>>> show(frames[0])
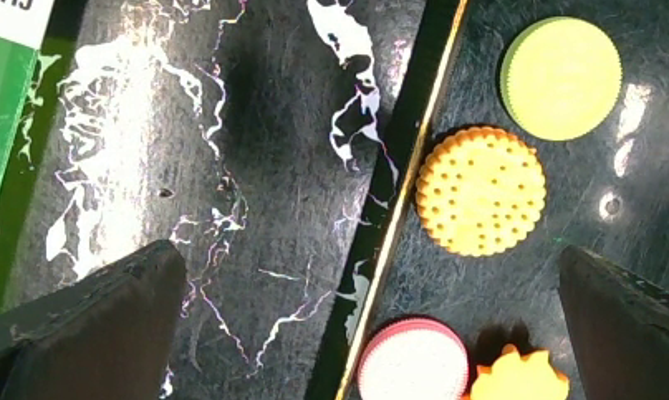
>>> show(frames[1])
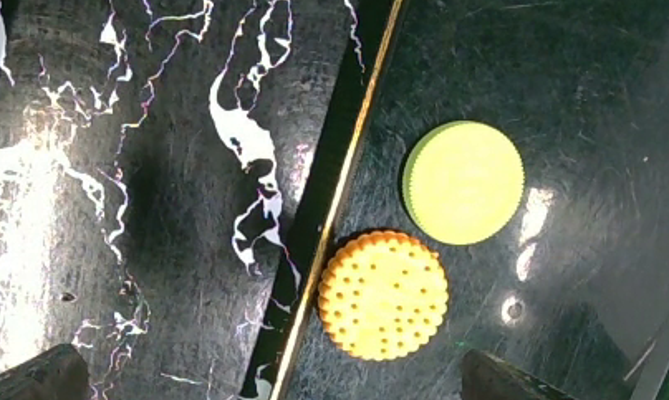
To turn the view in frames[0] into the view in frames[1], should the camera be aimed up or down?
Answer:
Up.
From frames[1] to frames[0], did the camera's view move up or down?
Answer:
Down.
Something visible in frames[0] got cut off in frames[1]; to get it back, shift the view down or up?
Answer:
Down.
